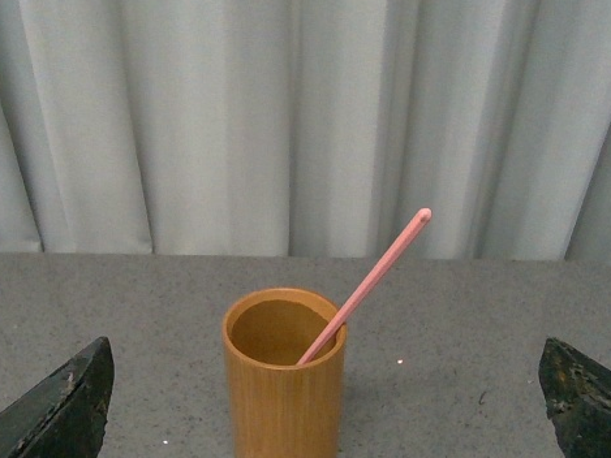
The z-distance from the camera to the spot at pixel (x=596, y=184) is 67.2 centimetres.
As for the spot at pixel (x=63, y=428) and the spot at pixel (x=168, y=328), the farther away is the spot at pixel (x=168, y=328).
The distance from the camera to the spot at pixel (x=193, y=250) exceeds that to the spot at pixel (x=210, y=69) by 11.9 centimetres.
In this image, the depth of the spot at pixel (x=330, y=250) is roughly 67.0 centimetres.
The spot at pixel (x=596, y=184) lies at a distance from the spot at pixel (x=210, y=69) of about 49.6 centimetres.
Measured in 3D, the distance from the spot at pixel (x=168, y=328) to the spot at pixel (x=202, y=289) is 7.3 centimetres.
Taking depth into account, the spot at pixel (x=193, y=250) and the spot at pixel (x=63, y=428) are 58.8 centimetres apart.
